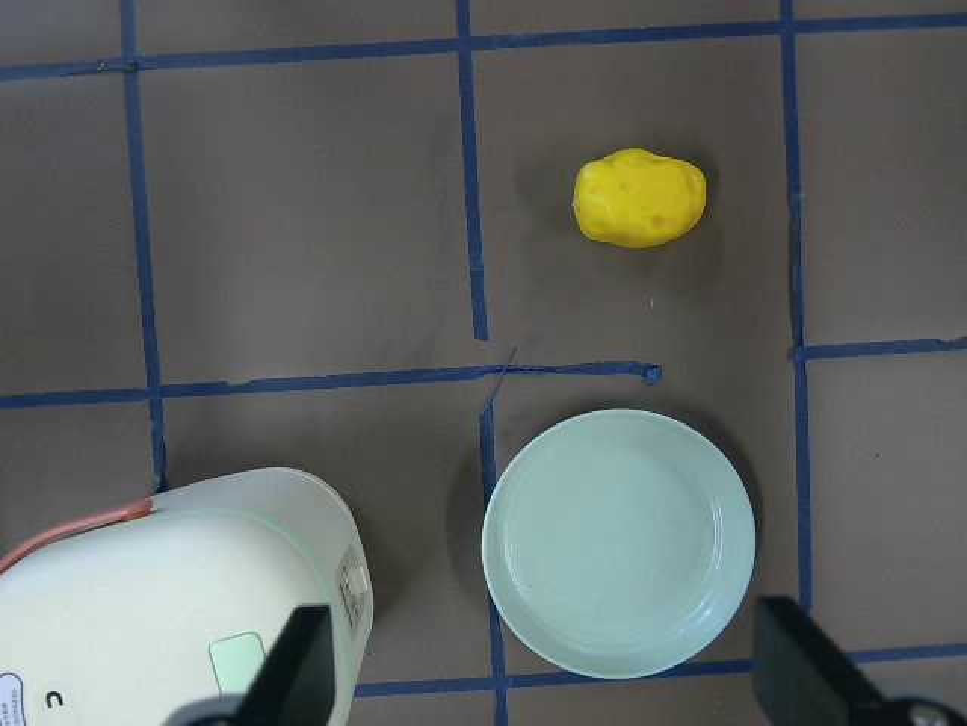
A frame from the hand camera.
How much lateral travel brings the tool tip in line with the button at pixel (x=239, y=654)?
left by 0.134 meters
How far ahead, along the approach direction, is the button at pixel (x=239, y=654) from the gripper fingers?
about 0.173 meters
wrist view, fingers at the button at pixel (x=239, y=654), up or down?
down
